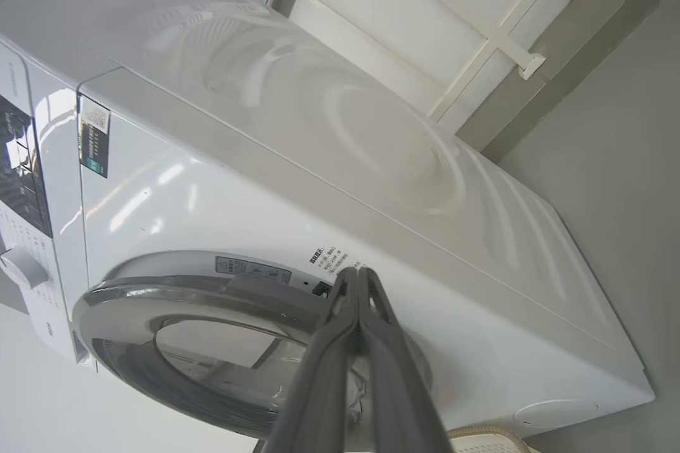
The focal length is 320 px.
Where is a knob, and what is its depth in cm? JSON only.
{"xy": [21, 267], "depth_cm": 33.5}
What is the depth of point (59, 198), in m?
0.265
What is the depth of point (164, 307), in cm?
27.5
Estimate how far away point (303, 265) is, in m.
0.259
